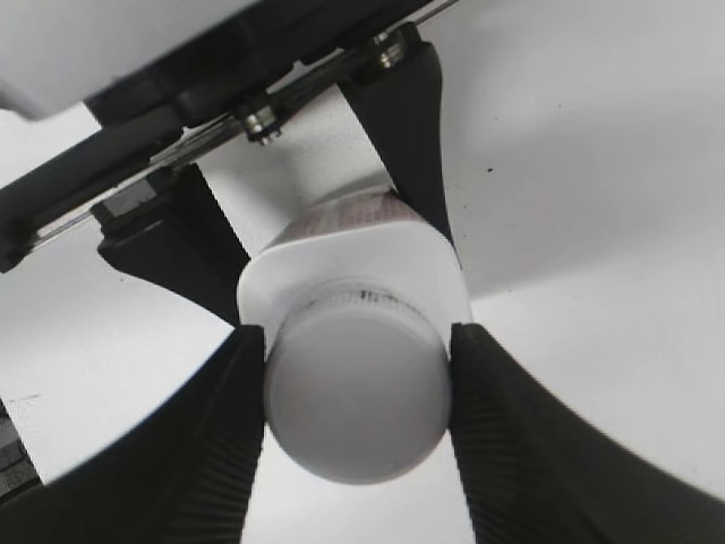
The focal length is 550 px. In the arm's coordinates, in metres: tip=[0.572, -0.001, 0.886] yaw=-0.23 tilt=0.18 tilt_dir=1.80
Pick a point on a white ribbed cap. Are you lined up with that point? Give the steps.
White ribbed cap: pixel (355, 391)
Spot straight below the gripper: (359, 367)
Gap right in the image ≈ 0.000 m
Gap up in the image ≈ 0.005 m, ignoring height (the point only appears below the landing spot because of the viewpoint)
Image right, in the arm's axes = (cos(yaw), sin(yaw)) = (cos(-0.23), sin(-0.23)) = (0.974, -0.228)
Image up, in the arm's axes = (-sin(yaw), cos(yaw)) = (0.228, 0.974)
Move = gap right * image right + gap up * image up = 0.000 * (0.974, -0.228) + 0.005 * (0.228, 0.974) = (0.001, 0.005) m
Target = tip + move = (0.572, -0.001) + (0.001, 0.005) = (0.573, 0.004) m
Length of the move = sqrt(0.001^2 + 0.005^2) = 0.005 m
Lined up (within 0.02 m)? 0.005 < 0.02, so yes
